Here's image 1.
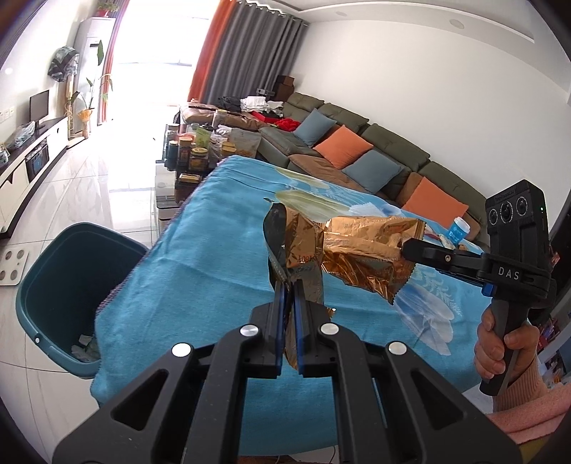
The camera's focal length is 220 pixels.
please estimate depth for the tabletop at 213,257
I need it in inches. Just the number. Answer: 8.3
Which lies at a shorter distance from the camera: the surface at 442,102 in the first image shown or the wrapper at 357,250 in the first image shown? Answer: wrapper at 357,250 in the first image shown
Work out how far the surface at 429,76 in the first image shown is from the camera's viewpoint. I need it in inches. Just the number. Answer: 55.9
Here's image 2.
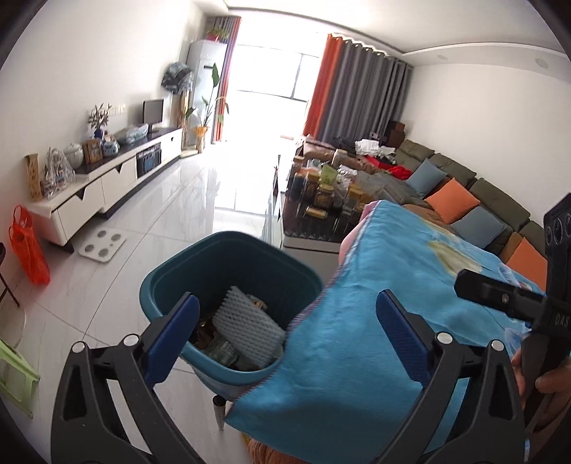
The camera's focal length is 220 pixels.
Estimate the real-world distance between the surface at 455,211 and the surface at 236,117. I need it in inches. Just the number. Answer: 141.3
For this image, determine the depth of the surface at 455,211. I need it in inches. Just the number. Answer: 59.3
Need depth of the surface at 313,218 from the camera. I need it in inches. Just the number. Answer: 40.8
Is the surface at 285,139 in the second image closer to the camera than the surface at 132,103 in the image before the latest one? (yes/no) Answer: No
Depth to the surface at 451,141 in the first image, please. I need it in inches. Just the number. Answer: 55.8
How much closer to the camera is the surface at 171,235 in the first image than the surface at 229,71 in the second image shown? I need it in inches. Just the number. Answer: 97.7
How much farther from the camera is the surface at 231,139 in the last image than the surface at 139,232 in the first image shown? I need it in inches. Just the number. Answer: 99.8
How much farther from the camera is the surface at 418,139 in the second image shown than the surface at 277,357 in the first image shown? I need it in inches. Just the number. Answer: 105.4
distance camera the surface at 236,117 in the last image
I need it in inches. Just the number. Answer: 136.7
